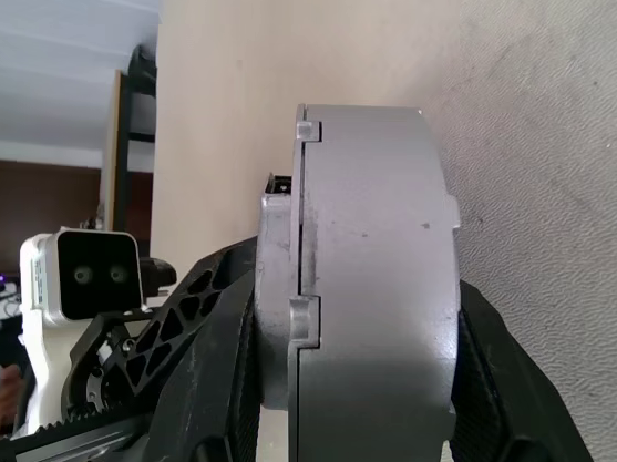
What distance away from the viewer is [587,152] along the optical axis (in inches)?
3.91

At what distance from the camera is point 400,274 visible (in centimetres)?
7.0

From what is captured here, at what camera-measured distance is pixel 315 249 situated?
7.2cm

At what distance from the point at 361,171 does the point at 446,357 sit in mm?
34

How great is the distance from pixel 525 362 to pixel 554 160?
0.058m

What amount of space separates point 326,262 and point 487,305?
3.3 cm

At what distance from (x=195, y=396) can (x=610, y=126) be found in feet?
0.325

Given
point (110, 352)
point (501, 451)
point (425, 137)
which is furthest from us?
point (110, 352)

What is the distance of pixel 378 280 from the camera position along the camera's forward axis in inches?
2.75

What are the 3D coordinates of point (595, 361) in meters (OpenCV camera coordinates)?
(0.062, 0.028, 0.097)

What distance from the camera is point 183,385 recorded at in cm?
6.6

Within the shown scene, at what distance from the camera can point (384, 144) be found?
0.271ft

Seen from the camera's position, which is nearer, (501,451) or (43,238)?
(501,451)

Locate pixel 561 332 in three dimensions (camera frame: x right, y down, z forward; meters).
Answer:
(0.058, 0.024, 0.103)

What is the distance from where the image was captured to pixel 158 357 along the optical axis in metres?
0.156

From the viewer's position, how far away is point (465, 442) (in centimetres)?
7.2

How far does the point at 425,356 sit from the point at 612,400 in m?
0.054

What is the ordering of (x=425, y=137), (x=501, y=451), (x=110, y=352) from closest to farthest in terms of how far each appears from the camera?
(x=501, y=451), (x=425, y=137), (x=110, y=352)

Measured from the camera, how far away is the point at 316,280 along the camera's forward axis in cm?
7.0

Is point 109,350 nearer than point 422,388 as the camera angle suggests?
No

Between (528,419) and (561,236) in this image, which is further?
(561,236)

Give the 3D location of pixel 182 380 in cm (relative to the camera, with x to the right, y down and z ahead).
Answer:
(-1.9, 2.3, 6.6)

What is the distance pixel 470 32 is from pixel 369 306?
101 millimetres
